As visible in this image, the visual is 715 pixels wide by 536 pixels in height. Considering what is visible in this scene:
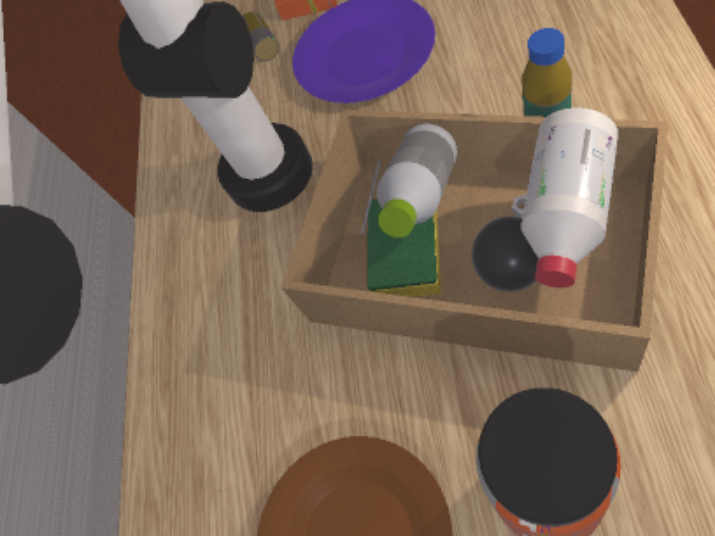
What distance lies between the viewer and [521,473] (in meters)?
0.349

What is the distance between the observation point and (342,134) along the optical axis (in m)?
0.609

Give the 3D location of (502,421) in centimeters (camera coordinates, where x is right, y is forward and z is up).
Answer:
(8.8, 36.6, -9.3)

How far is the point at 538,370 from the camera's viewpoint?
0.519m

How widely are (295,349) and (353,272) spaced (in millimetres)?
94

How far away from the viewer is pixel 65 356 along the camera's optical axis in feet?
3.353

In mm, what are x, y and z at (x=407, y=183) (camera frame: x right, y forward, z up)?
(43, 519, 71)

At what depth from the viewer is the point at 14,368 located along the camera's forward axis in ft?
0.918

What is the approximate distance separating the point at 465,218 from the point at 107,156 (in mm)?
1394

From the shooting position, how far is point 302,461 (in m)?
0.520

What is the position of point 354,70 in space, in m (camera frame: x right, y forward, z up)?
(-0.002, 0.747, 0.235)

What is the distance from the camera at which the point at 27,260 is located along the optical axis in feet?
0.925

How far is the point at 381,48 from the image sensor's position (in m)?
0.754

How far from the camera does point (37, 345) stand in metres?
0.290

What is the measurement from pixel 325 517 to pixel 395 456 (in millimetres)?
78
